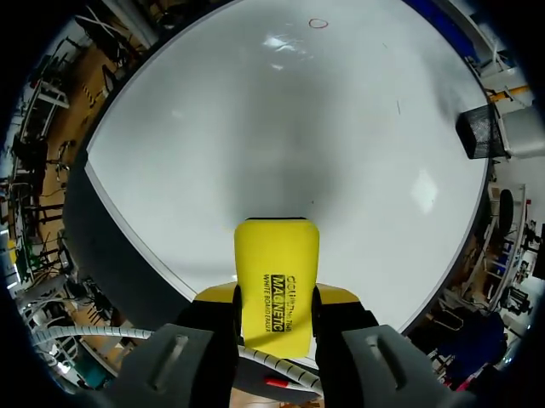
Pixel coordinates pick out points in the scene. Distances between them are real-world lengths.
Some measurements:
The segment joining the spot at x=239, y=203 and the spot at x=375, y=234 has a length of 147 mm.
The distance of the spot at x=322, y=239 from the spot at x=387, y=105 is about 181 mm.
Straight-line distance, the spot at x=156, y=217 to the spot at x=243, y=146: 121 mm.
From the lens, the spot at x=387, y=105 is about 163 mm away.
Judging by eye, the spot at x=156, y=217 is 164 mm from the camera.
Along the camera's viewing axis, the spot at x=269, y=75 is 155 mm out.
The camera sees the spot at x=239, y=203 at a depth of 167 mm.
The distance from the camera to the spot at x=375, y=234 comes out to 176 mm.
